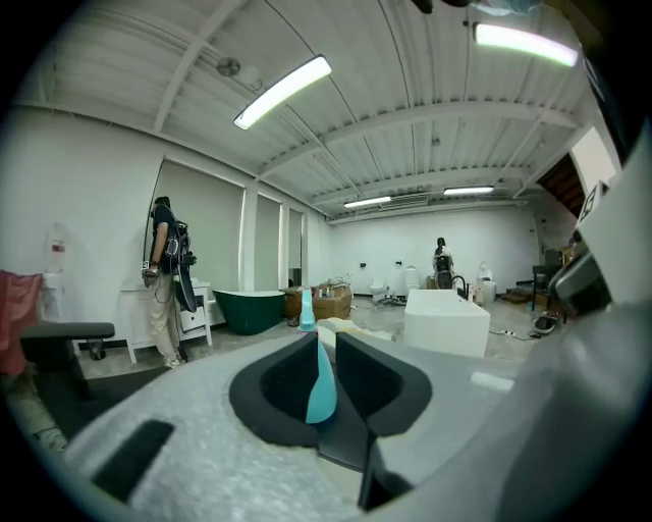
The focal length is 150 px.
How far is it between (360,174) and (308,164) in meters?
1.135

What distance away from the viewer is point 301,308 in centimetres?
269.2

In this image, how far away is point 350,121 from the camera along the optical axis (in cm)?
172.3

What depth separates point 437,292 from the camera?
205.0cm

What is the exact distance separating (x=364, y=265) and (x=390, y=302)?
1.413 metres

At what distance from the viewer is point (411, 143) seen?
200.0 centimetres

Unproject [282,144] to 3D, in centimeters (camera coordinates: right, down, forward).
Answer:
(-72.4, -185.9, 214.4)

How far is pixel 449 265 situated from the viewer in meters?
2.742

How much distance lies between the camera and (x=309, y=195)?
403.6cm

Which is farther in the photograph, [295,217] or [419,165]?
[295,217]

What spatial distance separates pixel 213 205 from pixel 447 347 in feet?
12.145

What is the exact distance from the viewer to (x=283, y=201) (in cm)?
361.6

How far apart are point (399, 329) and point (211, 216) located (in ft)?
11.865

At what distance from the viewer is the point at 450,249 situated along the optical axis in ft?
11.955

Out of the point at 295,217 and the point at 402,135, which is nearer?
the point at 402,135

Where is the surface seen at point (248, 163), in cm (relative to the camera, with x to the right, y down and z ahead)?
(-146.5, -174.6, 242.2)

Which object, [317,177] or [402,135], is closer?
[402,135]

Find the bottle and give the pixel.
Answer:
[307,311]
